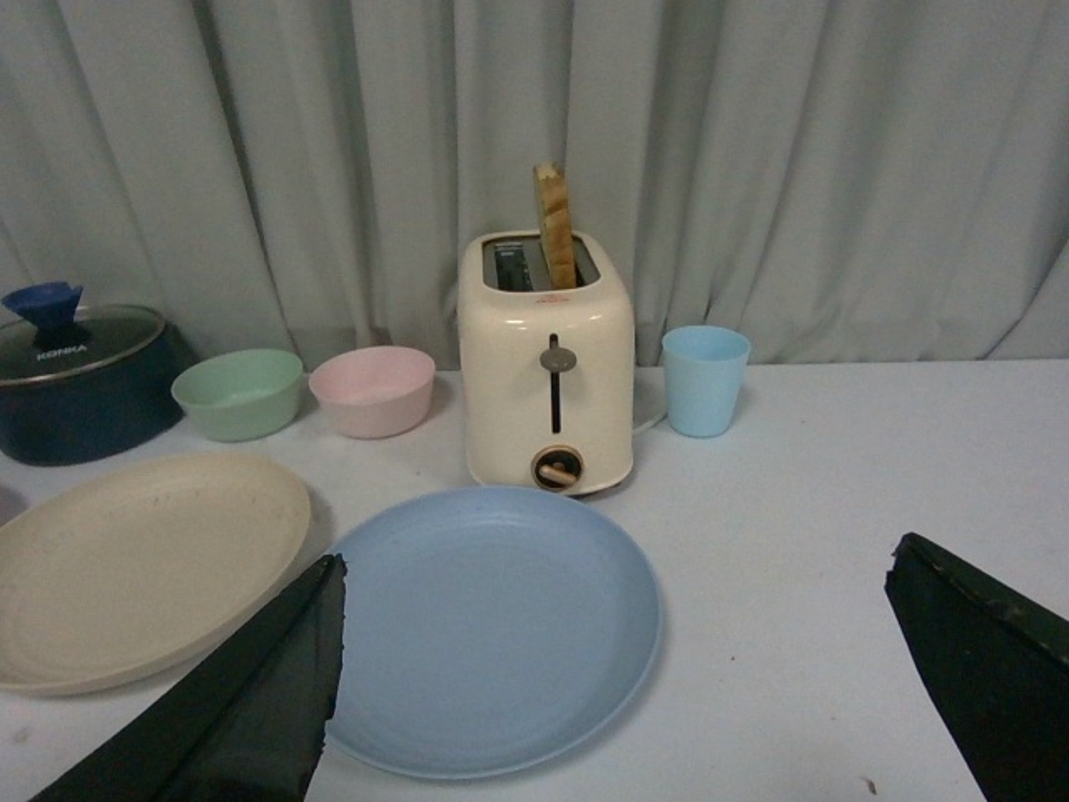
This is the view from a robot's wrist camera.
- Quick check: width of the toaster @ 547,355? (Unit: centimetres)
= 12.5
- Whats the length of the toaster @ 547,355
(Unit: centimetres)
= 18.7
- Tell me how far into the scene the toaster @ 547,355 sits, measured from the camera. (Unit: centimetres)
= 45.1
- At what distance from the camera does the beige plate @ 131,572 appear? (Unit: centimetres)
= 46.7
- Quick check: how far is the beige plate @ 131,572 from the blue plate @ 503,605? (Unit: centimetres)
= 26.8
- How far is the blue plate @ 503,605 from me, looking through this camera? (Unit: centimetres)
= 43.2
